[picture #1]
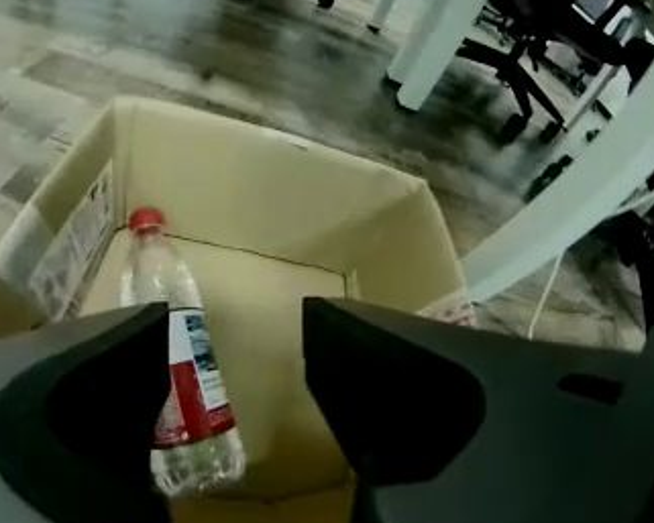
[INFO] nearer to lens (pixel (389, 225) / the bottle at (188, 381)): The bottle at (188, 381).
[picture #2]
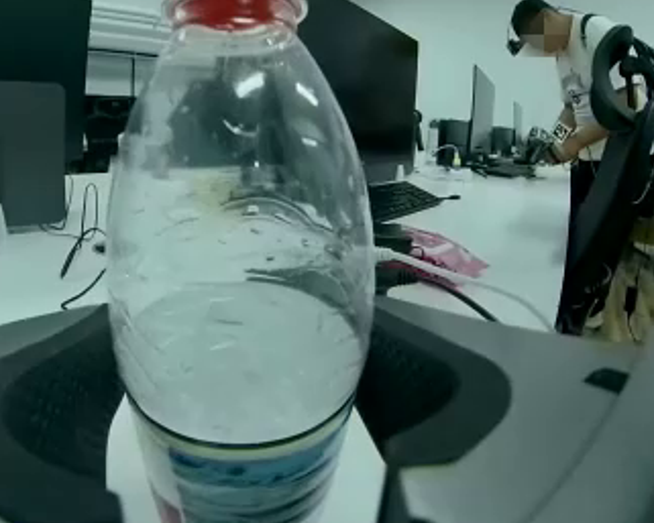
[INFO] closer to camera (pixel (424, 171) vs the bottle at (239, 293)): The bottle at (239, 293).
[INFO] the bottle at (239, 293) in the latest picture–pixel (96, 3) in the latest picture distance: 327.8 cm.
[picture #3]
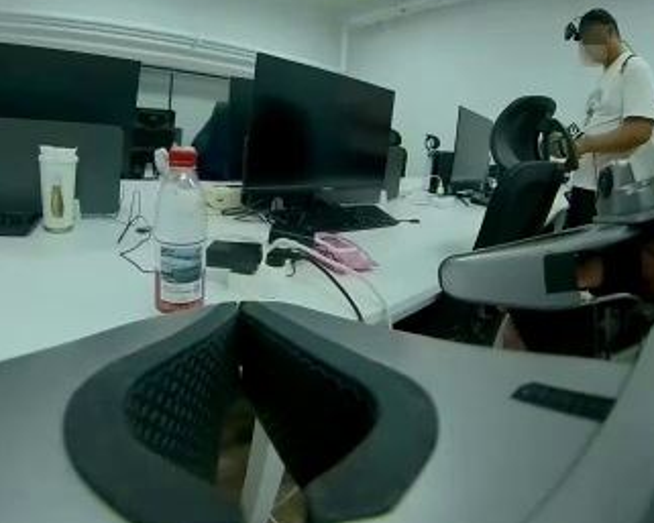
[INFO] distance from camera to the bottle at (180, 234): 30.8 cm.
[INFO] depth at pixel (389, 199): 146.6 cm.
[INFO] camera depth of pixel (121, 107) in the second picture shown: 190.0 cm.
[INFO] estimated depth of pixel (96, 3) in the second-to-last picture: 152.2 cm.
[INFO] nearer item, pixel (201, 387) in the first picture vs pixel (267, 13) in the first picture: Pixel (201, 387) in the first picture.
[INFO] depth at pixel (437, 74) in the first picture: 63.7 cm.
